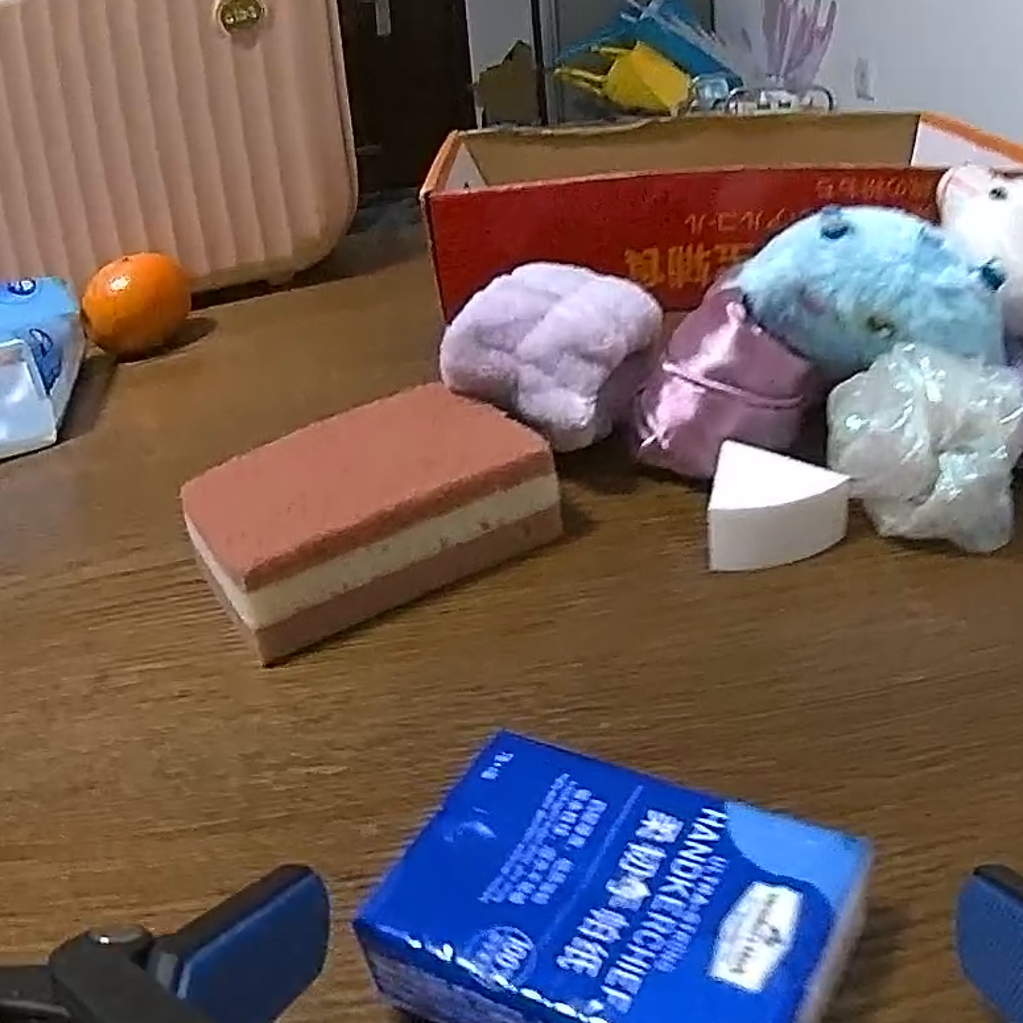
- To carry something from the blue plush at (852, 283) over to the lilac plush at (552, 343), which direction in the camera image does the arm travel, left or right?
= left
- To stack the blue plush at (852, 283) on top of the lilac plush at (552, 343), which way across the picture must the blue plush at (852, 283) be moved, left or right?
= left
- To set a cup down right next to the pink case at (74, 116), which side of the image should it go on, right or left?
= left
